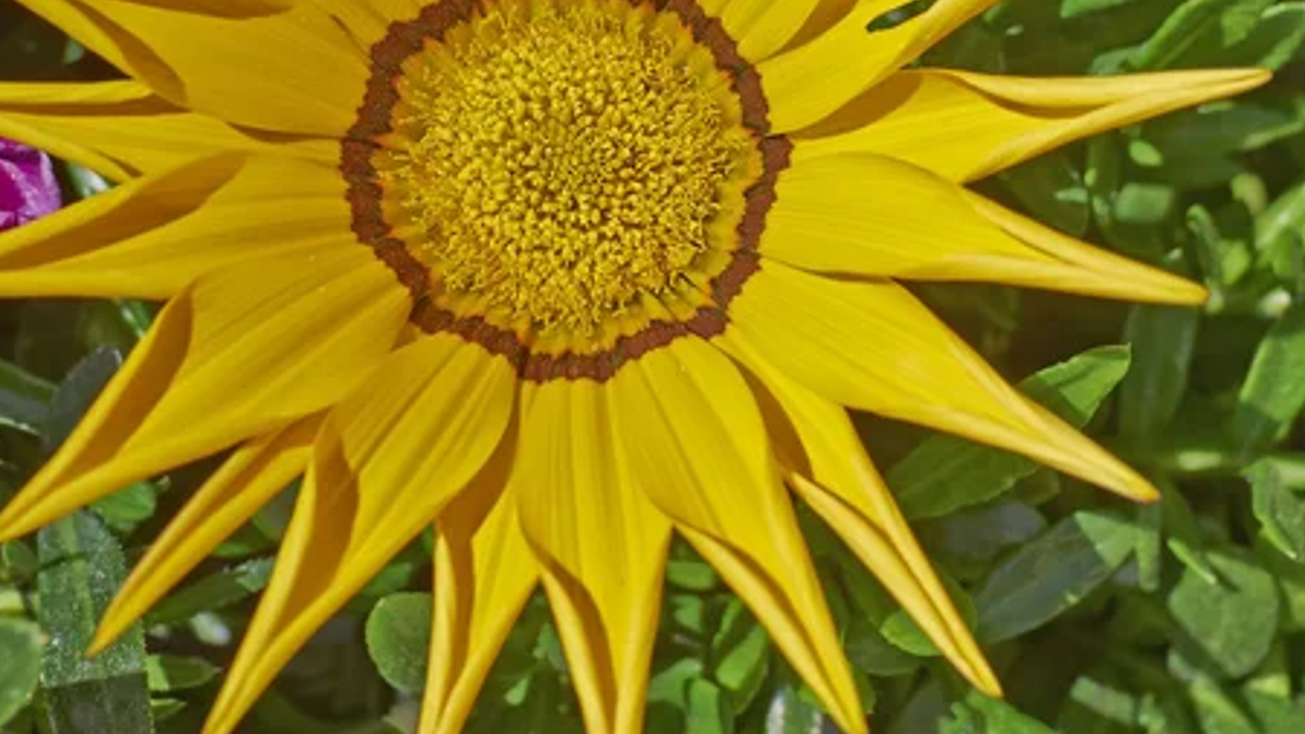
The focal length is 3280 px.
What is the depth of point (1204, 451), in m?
0.23
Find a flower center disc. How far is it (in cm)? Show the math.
Position in the image: (564, 163)
Endpoints: (372, 94), (749, 233)
Span in pixels = √((749 − 372)² + (233 − 94)²) = 402 px
Actual span ≈ 2.7 cm
Depth = focal length × actual span / span in pixels = 3280 × 2.7 / 402 = 22.0 cm
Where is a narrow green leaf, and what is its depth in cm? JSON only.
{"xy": [105, 718], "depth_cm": 21.9}
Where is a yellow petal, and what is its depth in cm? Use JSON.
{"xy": [143, 233], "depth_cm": 19.8}
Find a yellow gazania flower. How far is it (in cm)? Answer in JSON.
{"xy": [535, 181], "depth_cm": 21.7}
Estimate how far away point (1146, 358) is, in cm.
23.7
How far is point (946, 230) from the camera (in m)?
0.20
